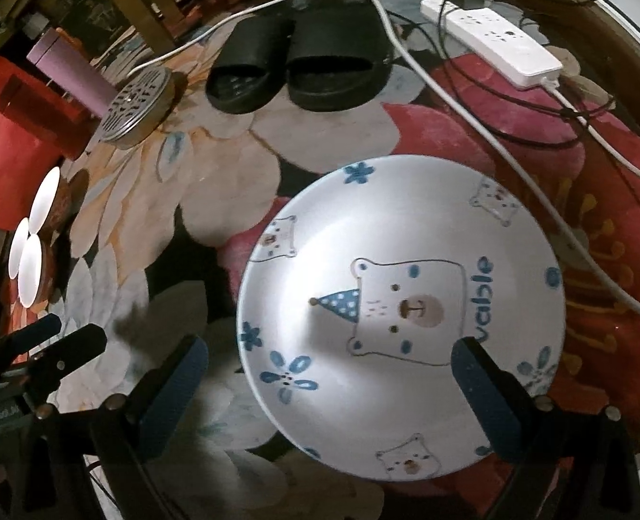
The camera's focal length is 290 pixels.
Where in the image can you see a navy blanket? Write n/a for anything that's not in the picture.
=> n/a
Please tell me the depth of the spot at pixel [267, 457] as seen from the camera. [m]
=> 0.188 metres.
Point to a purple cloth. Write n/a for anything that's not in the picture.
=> n/a
